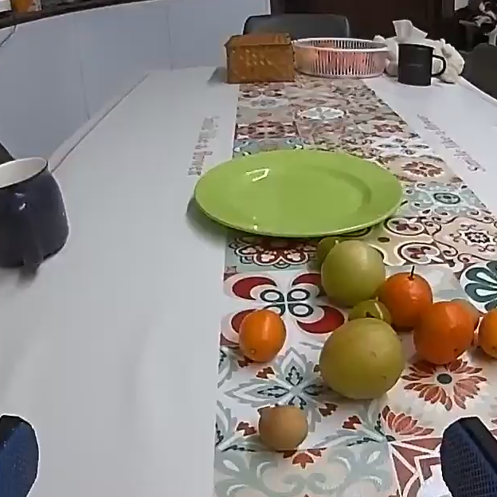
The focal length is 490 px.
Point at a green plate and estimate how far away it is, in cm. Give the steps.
Pixel: (299, 192)
Opposite edges: (193, 193), (403, 193)
Size in pixels = 403 - 193 = 210 px
True size: about 21.6 cm
Distance from the camera = focal length * true size / size in pixels = 490 * 21.6 / 210 = 50.4 cm
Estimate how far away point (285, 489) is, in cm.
23.8
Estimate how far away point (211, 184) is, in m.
0.52
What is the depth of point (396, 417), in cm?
27.0
